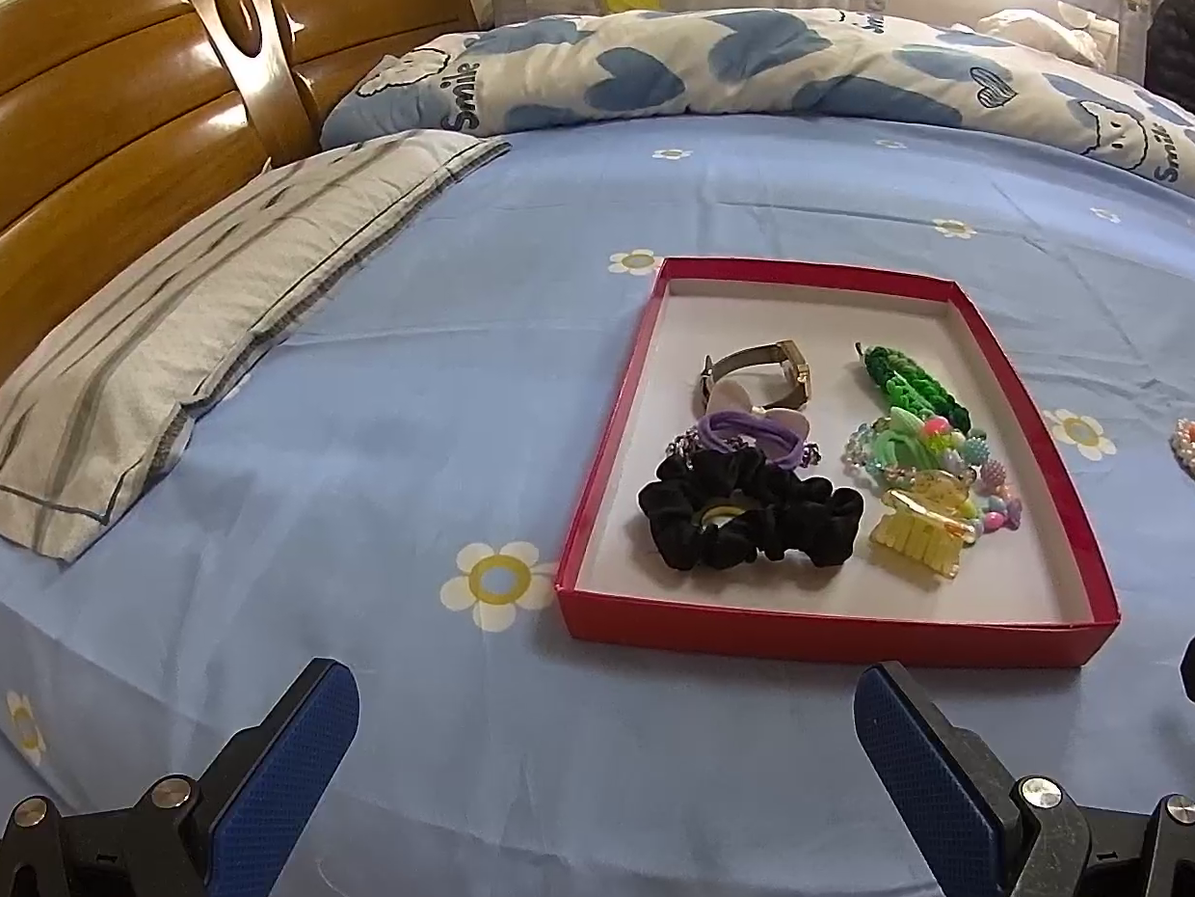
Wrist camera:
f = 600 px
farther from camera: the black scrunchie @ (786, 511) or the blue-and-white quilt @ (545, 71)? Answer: the blue-and-white quilt
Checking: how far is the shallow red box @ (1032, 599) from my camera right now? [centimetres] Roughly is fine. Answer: 20 centimetres
